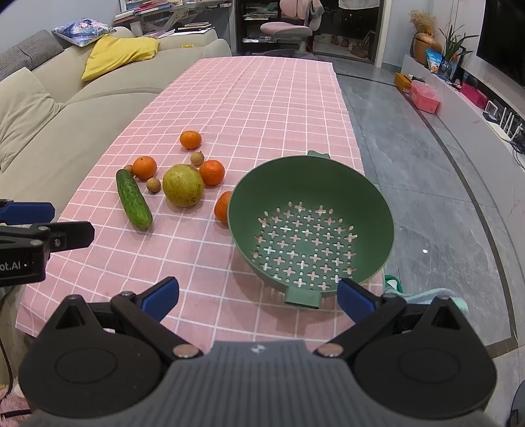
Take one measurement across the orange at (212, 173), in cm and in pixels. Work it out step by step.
Real size ≈ 4.4 cm
Endpoints: (207, 160), (217, 184)
Size in the image = √((217 − 207)² + (184 − 160)²) = 26 px
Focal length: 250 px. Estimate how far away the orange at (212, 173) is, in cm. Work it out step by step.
Depth = focal length × real size ÷ size in the image = 250 × 4.4 ÷ 26 = 42.3 cm
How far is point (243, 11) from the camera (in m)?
1.988
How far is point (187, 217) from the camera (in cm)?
37.1
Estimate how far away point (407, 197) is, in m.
0.958
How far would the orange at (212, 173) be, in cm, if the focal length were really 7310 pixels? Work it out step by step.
Depth = focal length × real size ÷ size in the image = 7310 × 4.4 ÷ 26 = 1237.1 cm
